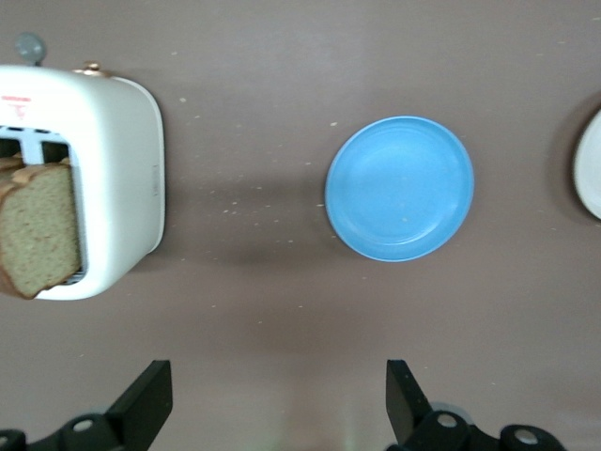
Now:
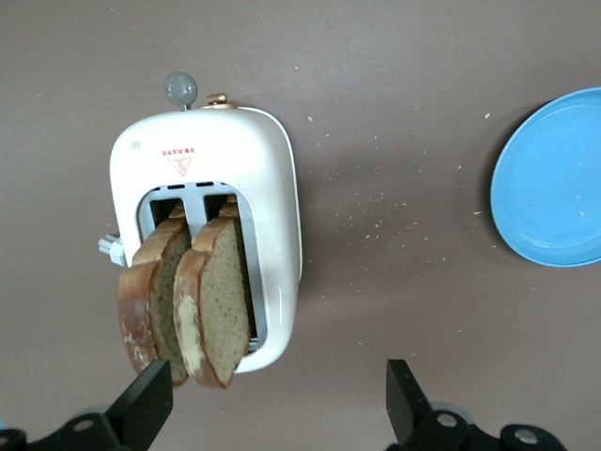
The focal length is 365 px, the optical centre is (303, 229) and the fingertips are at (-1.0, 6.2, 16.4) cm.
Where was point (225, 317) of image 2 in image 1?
[37, 241]
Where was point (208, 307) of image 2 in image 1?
[10, 226]
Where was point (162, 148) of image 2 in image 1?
[3, 94]
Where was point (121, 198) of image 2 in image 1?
out of view
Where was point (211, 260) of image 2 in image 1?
[24, 190]
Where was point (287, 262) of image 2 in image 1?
[114, 211]
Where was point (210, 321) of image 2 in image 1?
[12, 238]
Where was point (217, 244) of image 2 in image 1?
[36, 180]
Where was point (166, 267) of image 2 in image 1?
out of view
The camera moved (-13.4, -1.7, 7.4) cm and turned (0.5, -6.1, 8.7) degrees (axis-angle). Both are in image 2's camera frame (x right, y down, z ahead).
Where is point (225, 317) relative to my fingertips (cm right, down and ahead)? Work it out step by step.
In image 1: (37, 241)
Lens distortion: small
Corrected for the turn = (37, 241) rotated by (-0.5, 6.1, -8.7) degrees = (97, 278)
Parallax in x = 97 - 225 = -128 px
Pixels from centre = 97 - 303 = -206 px
Depth = (focal length * move right - pixels from centre * move ahead) / parallax = (365 * (-13.4) - (-206) * 7.4) / (-128) = (-4891 - (-1524.4)) / (-128) = -3366.6 / (-128) = 26.3 cm
Right of the camera = (x - centre x) * depth / focal length = (225 - 303) * 26.3 / 365 = -5.6 cm
Down from the camera = (y - centre y) * depth / focal length = (317 - 229) * 26.3 / 365 = 6.3 cm
From the fingertips = (right, down, depth) - fingertips = (-5.6, 6.3, 26.3) - (-1.0, 6.2, 16.4) = (-4.6, 0.1, 9.9) cm
Would the fingertips close on that exact spot? no
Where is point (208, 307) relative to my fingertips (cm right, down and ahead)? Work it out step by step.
In image 1: (10, 226)
Lens distortion: small
Corrected for the turn = (10, 226) rotated by (-0.5, 6.1, -8.7) degrees = (72, 268)
Parallax in x = 72 - 208 = -136 px
Pixels from centre = 72 - 303 = -231 px
Depth = (focal length * move right - pixels from centre * move ahead) / parallax = (365 * (-13.4) - (-231) * 7.4) / (-136) = (-4891 - (-1709.4)) / (-136) = -3181.6 / (-136) = 23.4 cm
Right of the camera = (x - centre x) * depth / focal length = (208 - 303) * 23.4 / 365 = -6.1 cm
Down from the camera = (y - centre y) * depth / focal length = (307 - 229) * 23.4 / 365 = 5.0 cm
From the fingertips = (right, down, depth) - fingertips = (-6.1, 5.0, 23.4) - (-1.0, 6.2, 16.4) = (-5.1, -1.2, 7.0) cm
Would the fingertips close on that exact spot? no
